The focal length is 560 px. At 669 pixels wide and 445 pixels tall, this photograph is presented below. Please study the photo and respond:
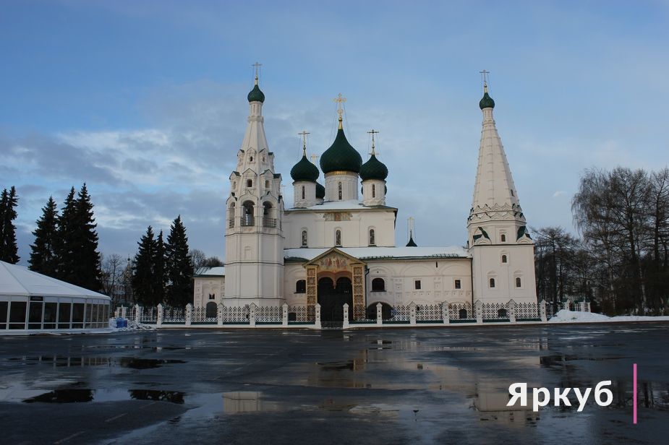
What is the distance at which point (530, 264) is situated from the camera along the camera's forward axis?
42.2 m

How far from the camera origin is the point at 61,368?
11430 mm

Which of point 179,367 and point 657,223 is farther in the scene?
point 657,223

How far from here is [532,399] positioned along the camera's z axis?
7375 millimetres

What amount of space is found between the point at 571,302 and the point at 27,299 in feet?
131

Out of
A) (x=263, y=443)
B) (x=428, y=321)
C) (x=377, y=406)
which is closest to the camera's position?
(x=263, y=443)

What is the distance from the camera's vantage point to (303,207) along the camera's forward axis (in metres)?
49.0

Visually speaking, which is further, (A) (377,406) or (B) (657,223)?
(B) (657,223)

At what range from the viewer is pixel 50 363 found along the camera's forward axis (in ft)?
40.8

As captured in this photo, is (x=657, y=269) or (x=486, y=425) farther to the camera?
(x=657, y=269)

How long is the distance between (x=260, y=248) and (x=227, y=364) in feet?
95.3

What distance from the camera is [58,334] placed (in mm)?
26297

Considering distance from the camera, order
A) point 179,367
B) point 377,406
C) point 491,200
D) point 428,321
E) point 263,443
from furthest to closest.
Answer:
point 491,200, point 428,321, point 179,367, point 377,406, point 263,443

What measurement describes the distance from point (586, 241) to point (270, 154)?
24.4m

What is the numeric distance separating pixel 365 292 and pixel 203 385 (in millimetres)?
34731

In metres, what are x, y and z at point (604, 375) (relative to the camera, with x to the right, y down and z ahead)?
(4.62, 2.61, 9.57)

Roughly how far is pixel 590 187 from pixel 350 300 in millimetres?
19963

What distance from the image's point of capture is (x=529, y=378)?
9406 millimetres

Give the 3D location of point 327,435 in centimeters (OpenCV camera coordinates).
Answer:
(-6, 212, 559)

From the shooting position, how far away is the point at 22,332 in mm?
26219

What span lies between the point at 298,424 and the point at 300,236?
42063 mm

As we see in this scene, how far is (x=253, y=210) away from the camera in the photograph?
42344 mm

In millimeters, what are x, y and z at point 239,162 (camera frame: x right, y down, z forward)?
(-7289, -4646, 43156)
